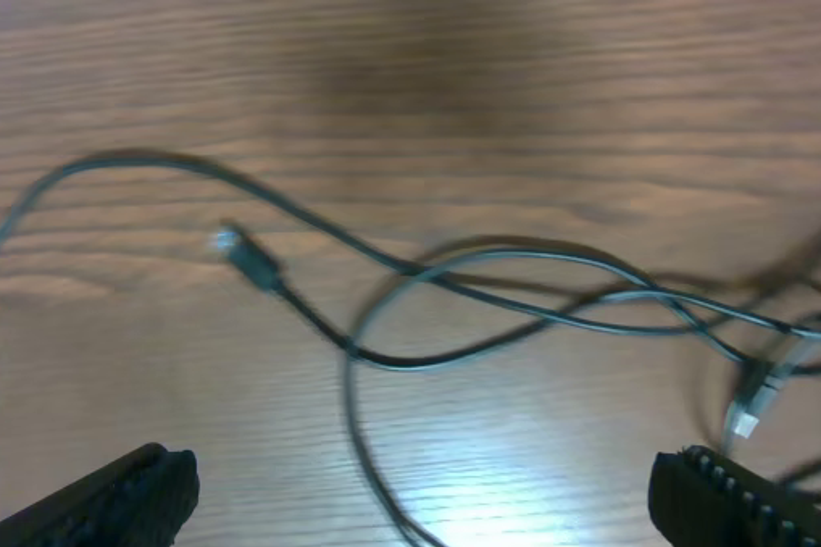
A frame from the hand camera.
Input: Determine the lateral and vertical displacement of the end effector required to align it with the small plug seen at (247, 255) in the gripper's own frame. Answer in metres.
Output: 0.091m left, 0.029m down
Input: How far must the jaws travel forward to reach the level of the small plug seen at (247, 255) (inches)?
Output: 6.9in
